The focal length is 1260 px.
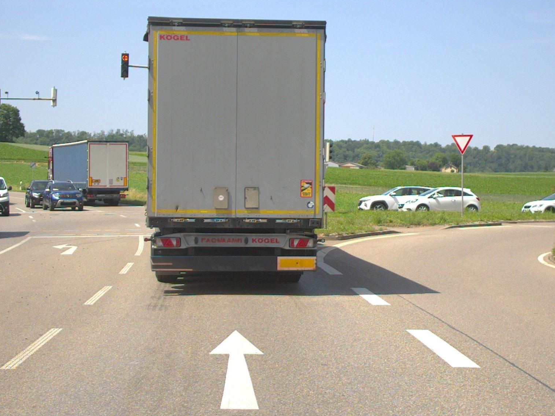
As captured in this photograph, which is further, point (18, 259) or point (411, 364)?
point (18, 259)

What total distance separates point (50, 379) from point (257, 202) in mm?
7833

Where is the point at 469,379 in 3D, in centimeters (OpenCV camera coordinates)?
(159, 141, 1038)

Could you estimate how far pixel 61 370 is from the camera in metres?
10.6

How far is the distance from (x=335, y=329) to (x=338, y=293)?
4.87m

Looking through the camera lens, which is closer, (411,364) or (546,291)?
(411,364)

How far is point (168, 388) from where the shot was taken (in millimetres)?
9763

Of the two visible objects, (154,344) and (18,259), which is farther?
(18,259)

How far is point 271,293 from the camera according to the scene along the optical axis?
18.7m

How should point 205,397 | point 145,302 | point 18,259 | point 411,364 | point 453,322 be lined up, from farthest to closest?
point 18,259 > point 145,302 > point 453,322 > point 411,364 > point 205,397

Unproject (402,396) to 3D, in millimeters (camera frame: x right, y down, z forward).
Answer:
(953, 1424, 9556)

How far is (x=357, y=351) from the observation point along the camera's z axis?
1212 cm

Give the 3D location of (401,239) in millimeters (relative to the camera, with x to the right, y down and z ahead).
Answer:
(3557, 900, 36071)

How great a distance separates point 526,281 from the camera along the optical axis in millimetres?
21412

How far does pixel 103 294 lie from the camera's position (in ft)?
59.1

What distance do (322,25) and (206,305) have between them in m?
4.24

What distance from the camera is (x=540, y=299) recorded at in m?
18.3

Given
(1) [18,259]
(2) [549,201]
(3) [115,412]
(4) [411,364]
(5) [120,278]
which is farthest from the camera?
(2) [549,201]

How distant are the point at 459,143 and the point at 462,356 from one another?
3587 cm

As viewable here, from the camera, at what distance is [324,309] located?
16.4 meters

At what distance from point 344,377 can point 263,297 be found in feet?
25.1

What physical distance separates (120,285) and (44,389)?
997cm

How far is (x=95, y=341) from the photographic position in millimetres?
12664
